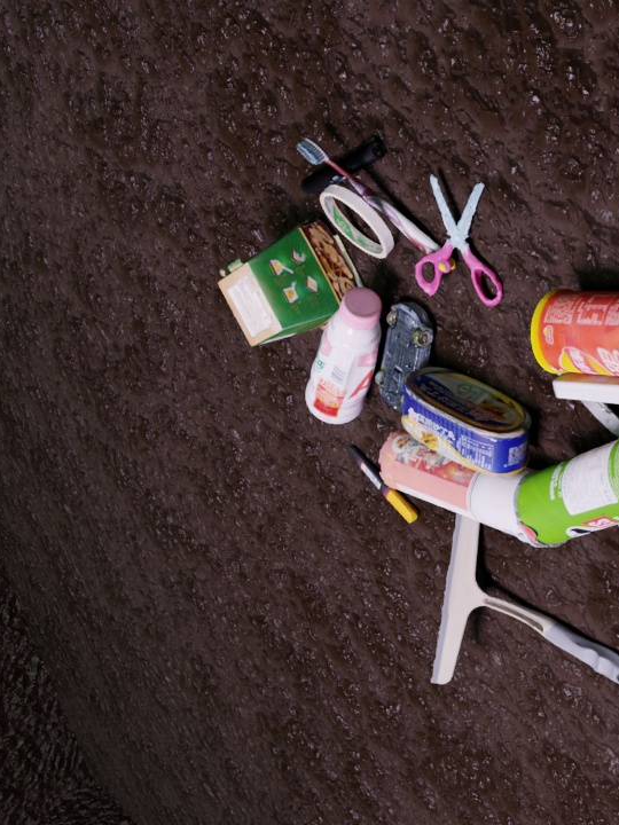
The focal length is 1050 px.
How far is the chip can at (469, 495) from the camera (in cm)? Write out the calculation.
Edges: (380, 470), (534, 535)
True size parallel to the image plane ≈ 17.1 cm
Apparent size = √((534 - 380)² + (535 - 470)²) = 167 px
Depth = focal length × true size / apparent size = 1050 × 17.1 / 167 = 107.5 cm
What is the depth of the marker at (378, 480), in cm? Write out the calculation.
Edges: (347, 445), (416, 520)
True size parallel to the image plane ≈ 12.1 cm
Apparent size = √((416 - 347)² + (520 - 445)²) = 102 px
Depth = focal length × true size / apparent size = 1050 × 12.1 / 102 = 124.6 cm
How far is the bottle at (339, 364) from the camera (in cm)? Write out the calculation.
Edges: (370, 288), (327, 423)
True size parallel to the image plane ≈ 14.9 cm
Apparent size = √((370 - 327)² + (423 - 288)²) = 142 px
Depth = focal length × true size / apparent size = 1050 × 14.9 / 142 = 110.2 cm
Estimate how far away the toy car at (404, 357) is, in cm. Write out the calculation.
Edges: (414, 301), (395, 410)
True size parallel to the image plane ≈ 11.3 cm
Apparent size = √((414 - 395)² + (410 - 301)²) = 111 px
Depth = focal length × true size / apparent size = 1050 × 11.3 / 111 = 106.9 cm
